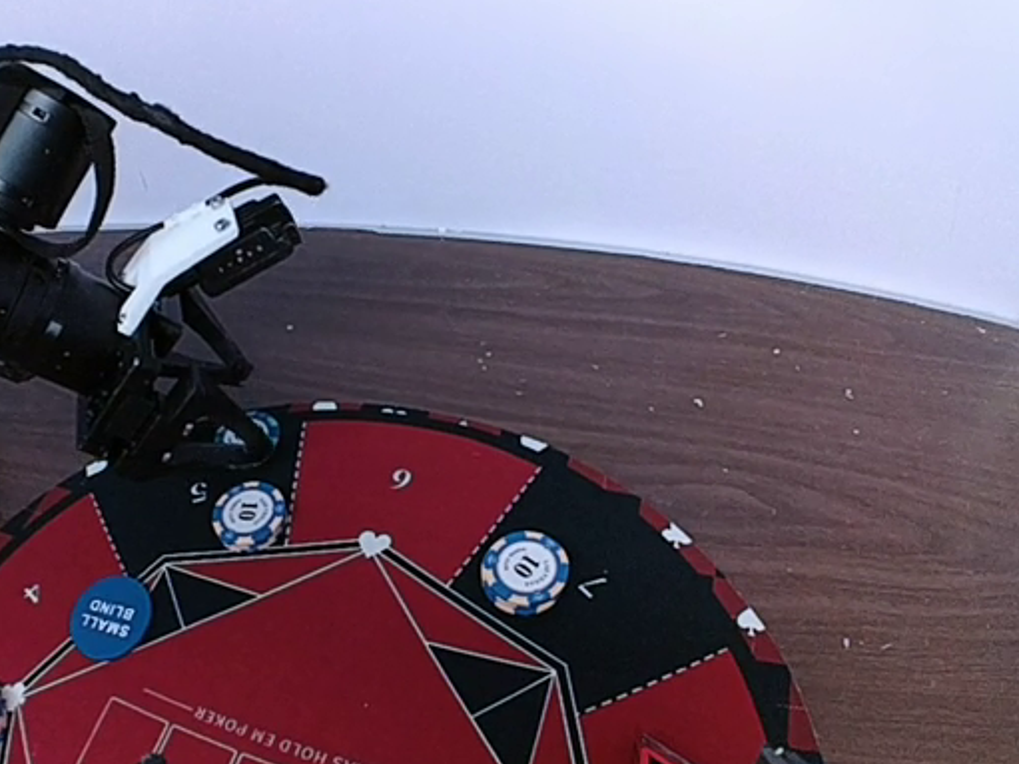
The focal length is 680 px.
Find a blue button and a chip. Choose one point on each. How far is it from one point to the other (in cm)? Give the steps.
Blue button: pixel (114, 611), depth ~ 30.9 cm
Chip: pixel (527, 561), depth ~ 31.5 cm
Gap across the image ~ 21.0 cm
Depth gap = 31.5 - 30.9 = 0.6 cm
Total distance = sqrt(gap across the image**2 + depth gap**2) = sqrt(21.0**2 + 0.6**2) = 21.0 cm
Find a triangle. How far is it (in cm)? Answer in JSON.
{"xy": [481, 681], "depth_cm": 28.6}
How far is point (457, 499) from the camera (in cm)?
35.4
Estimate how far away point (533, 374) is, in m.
0.421
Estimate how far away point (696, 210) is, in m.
0.496
